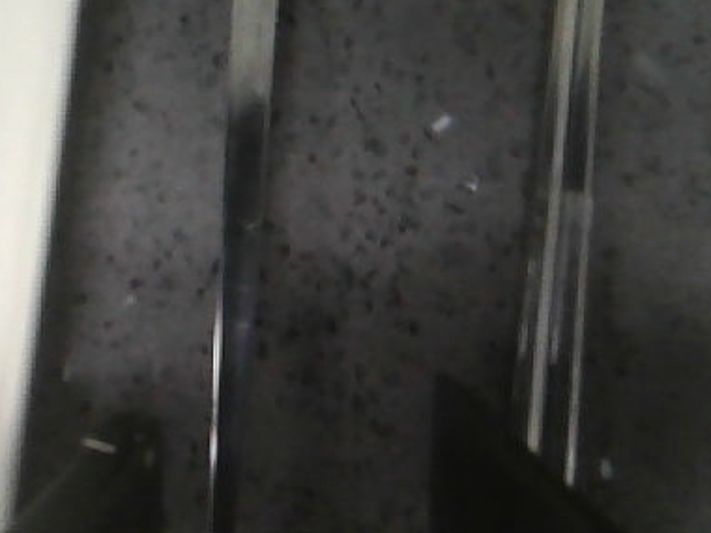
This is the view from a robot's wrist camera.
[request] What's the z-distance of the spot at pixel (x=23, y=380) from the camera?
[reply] 15.0 cm or so.
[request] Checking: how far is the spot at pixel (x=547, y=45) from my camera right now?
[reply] Looks like 16.1 cm.
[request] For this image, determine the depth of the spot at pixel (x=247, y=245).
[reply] Roughly 15.5 cm.
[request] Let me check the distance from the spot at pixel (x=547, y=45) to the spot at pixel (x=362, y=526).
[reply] About 8.9 cm apart.
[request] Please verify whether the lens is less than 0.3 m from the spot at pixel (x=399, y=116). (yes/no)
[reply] yes
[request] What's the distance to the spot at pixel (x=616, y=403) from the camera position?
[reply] I'd say 16.5 cm.
